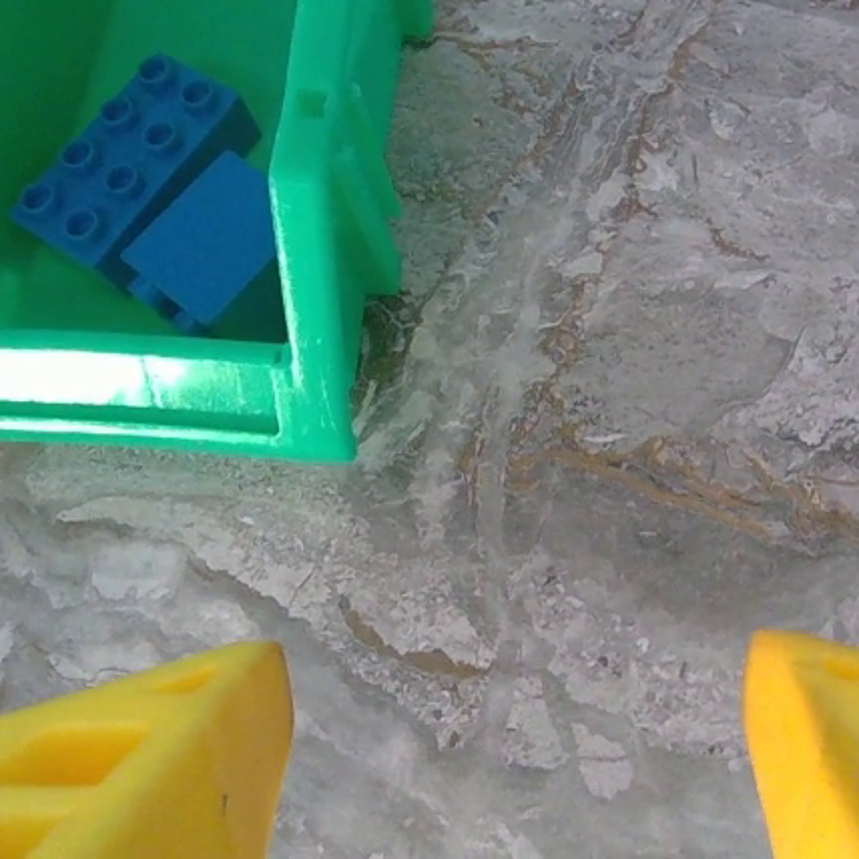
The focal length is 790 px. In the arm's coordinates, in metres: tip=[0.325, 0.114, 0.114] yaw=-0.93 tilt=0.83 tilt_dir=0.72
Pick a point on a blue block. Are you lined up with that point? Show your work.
Blue block: at (173, 117)
Spot straight below the gripper: (554, 683)
Offset right in the image: about -0.100 m
Offset up in the image: about 0.151 m
Image right, in the arm's axes = (cos(yaw), sin(yaw)) = (cos(-0.93), sin(-0.93)) = (0.598, -0.802)
Image up, in the arm's axes = (-sin(yaw), cos(yaw)) = (0.802, 0.598)
Move = offset right * image right + offset up * image up = -0.100 * (0.598, -0.802) + 0.151 * (0.802, 0.598) = (0.061, 0.170) m
Goal = tip + move = (0.325, 0.114) + (0.061, 0.170) = (0.386, 0.284) m
Length of the move = sqrt(0.061^2 + 0.170^2) = 0.181 m
Lined up (within 0.02 m)? 0.181 >= 0.02, so no
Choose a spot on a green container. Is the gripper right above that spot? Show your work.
Green container: at (13, 7)
Spot straight below the gripper: (554, 683)
Offset right in the image: about -0.139 m
Offset up in the image: about 0.175 m
Image right, in the arm's axes = (cos(yaw), sin(yaw)) = (cos(-0.93), sin(-0.93)) = (0.598, -0.802)
Image up, in the arm's axes = (-sin(yaw), cos(yaw)) = (0.802, 0.598)
Move = offset right * image right + offset up * image up = -0.139 * (0.598, -0.802) + 0.175 * (0.802, 0.598) = (0.057, 0.216) m
Goal = tip + move = (0.325, 0.114) + (0.057, 0.216) = (0.382, 0.330) m
Length of the move = sqrt(0.057^2 + 0.216^2) = 0.223 m
Lined up (within 0.02 m)? 0.223 >= 0.02, so no
